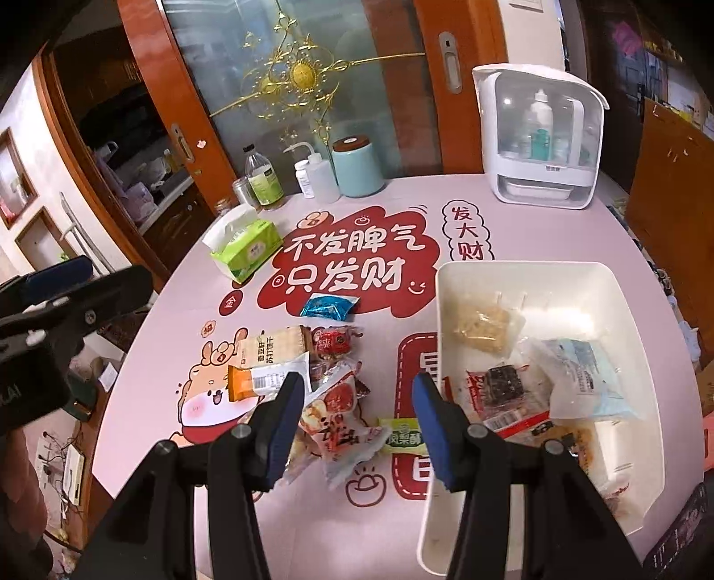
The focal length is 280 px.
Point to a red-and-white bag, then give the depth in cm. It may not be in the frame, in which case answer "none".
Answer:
(339, 424), 24 cm
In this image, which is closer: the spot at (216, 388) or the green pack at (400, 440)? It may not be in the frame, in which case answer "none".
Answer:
the green pack at (400, 440)
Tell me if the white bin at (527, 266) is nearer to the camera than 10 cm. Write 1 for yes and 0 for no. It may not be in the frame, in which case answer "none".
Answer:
0
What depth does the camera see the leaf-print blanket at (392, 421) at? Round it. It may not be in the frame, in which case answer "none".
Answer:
none
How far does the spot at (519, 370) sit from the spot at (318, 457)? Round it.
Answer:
25 cm
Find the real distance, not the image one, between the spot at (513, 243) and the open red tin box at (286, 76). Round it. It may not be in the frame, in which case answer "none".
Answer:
none
